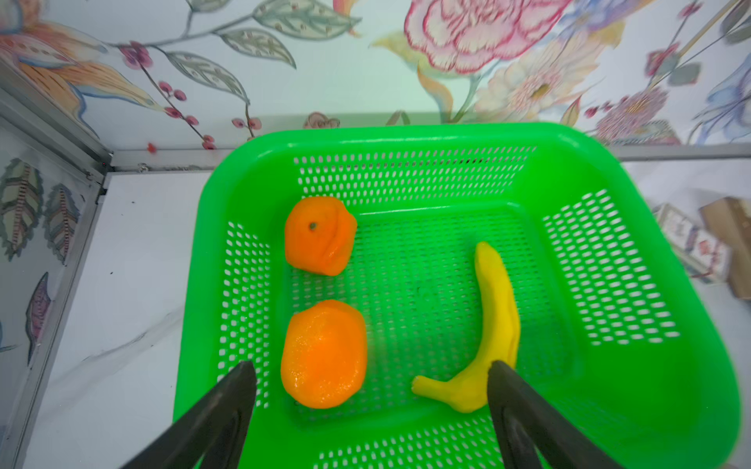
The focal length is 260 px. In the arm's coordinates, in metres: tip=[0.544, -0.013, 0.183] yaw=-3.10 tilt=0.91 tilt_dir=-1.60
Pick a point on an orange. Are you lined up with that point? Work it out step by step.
Orange: pixel (324, 355)
Spot straight below the gripper: (355, 369)
Gap right in the image ≈ -0.024 m
Gap up in the image ≈ 0.009 m
Image right, in the arm's axes = (cos(yaw), sin(yaw)) = (cos(-3.10), sin(-3.10)) = (-0.999, -0.042)
Image up, in the arm's axes = (-sin(yaw), cos(yaw)) = (0.042, -0.999)
Move = gap right × image right + gap up × image up = -0.024 × (-0.999, -0.042) + 0.009 × (0.042, -0.999) = (0.024, -0.008) m
Goal = tip + move = (0.544, -0.013) + (0.024, -0.008) = (0.568, -0.021) m
Distance to move = √(0.024² + (-0.008)²) = 0.025 m
Lined up (within 0.02 m)? 0.025 ≥ 0.02, so no
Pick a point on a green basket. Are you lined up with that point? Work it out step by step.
Green basket: pixel (624, 355)
Spot straight below the gripper: (355, 369)
Gap right in the image ≈ 0.246 m
Gap up in the image ≈ 0.007 m
Image right, in the arm's axes = (cos(yaw), sin(yaw)) = (cos(-3.10), sin(-3.10)) = (-0.999, -0.042)
Image up, in the arm's axes = (-sin(yaw), cos(yaw)) = (0.042, -0.999)
Move = gap right × image right + gap up × image up = 0.246 × (-0.999, -0.042) + 0.007 × (0.042, -0.999) = (-0.245, -0.017) m
Goal = tip + move = (0.544, -0.013) + (-0.245, -0.017) = (0.299, -0.030) m
Distance to move = √((-0.245)² + (-0.017)²) = 0.246 m
Lined up (within 0.02 m)? 0.246 ≥ 0.02, so no
